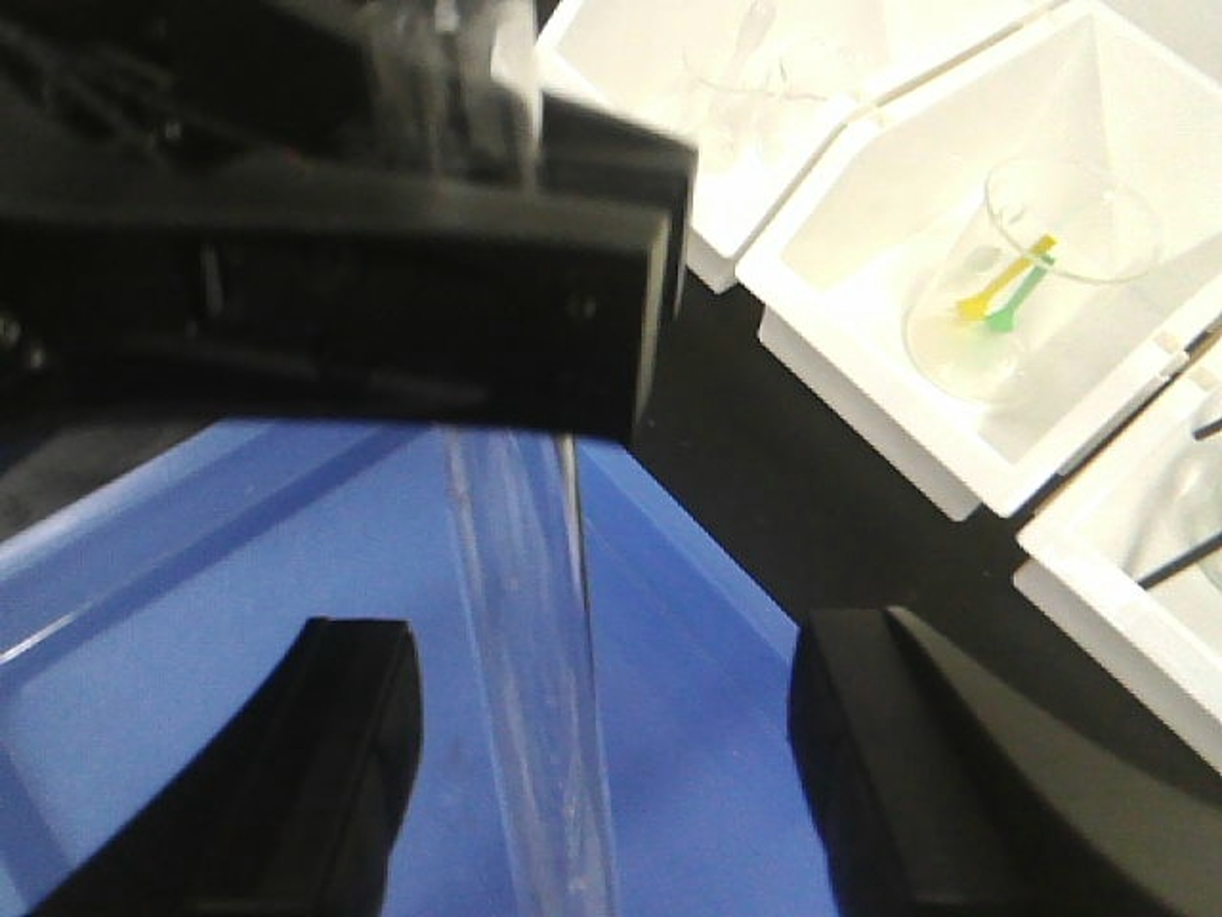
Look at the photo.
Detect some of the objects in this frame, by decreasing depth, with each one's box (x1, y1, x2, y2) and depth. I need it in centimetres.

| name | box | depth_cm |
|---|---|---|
| white bin | [538, 0, 1044, 292] | 54.4 |
| white bin | [739, 0, 1222, 518] | 48.6 |
| yellow plastic spoon | [957, 235, 1056, 321] | 44.4 |
| clear plastic cup | [903, 159, 1161, 405] | 44.1 |
| white bin | [1016, 346, 1222, 772] | 42.3 |
| blue bin | [0, 422, 836, 917] | 36.2 |
| clear plastic tube | [363, 0, 540, 183] | 10.3 |

